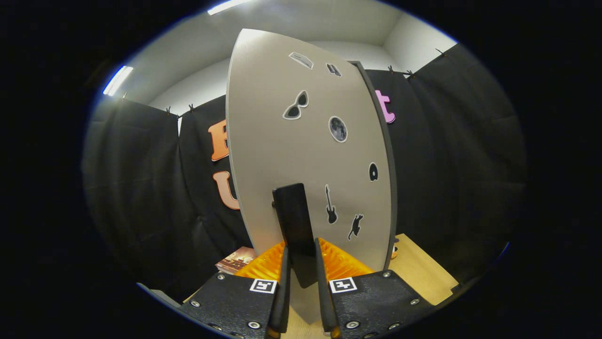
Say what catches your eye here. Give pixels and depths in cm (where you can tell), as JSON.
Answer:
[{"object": "small printed picture card", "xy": [237, 259], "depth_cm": 61.5}, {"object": "shoe cabinet door", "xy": [305, 155]}, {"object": "wooden desk", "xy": [423, 273]}]

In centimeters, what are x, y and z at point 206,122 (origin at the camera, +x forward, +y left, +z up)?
(91.3, 73.8, 45.3)

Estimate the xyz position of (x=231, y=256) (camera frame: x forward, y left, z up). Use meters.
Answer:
(0.637, 0.390, -0.487)

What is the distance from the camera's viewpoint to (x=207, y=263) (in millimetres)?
753

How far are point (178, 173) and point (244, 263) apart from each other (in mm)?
872

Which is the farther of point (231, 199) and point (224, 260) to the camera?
point (231, 199)

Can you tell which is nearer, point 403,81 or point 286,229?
point 286,229

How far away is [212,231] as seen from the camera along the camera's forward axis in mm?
890

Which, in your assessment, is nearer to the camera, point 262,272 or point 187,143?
point 262,272

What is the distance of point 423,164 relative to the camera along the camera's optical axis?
0.751 metres

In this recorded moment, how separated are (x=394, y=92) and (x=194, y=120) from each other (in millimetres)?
1498

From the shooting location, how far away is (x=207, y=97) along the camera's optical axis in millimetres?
955

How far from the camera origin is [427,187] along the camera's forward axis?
0.750 metres

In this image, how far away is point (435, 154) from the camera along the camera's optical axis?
0.721m

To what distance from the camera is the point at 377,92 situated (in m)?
0.784

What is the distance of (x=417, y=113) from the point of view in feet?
2.410

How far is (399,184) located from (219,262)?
1107 mm

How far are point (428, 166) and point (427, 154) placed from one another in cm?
8.9
